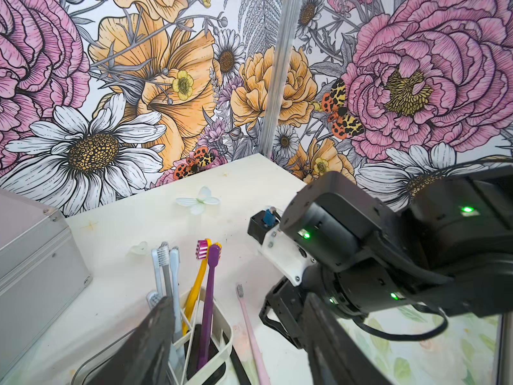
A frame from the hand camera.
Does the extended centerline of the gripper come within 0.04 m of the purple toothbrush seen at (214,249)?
no

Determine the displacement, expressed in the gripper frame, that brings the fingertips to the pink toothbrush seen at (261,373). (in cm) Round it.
3 cm right, 28 cm down and 10 cm forward

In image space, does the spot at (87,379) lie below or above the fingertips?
below

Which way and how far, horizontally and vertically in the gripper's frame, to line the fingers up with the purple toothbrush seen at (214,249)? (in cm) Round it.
3 cm left and 8 cm down

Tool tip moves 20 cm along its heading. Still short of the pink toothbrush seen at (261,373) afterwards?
no

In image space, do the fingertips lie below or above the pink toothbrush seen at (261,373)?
above

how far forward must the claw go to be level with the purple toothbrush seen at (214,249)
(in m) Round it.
0.13 m

